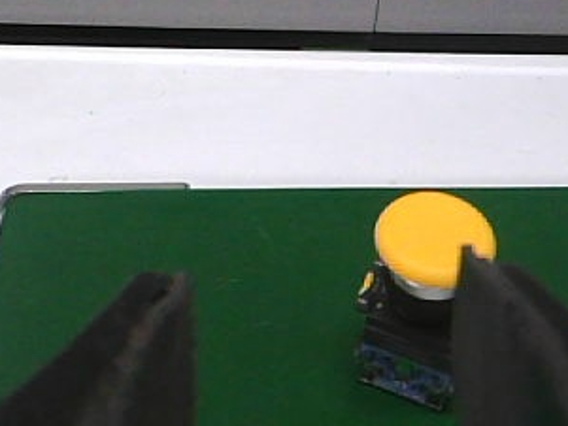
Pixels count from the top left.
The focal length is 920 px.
In this image, the depth of the yellow button at <429, 268> is roughly twenty-eight centimetres.
The distance from the camera to the spot at pixel <289, 306> exceeds that to the spot at pixel <472, 302> by twenty-four centimetres.
Comparing the spot at pixel <319, 100> with the spot at pixel <300, 406>, the object at greater depth is the spot at pixel <319, 100>.
The spot at pixel <131, 172> and the spot at pixel <484, 202> differ in depth, and the closer of them is the spot at pixel <484, 202>.
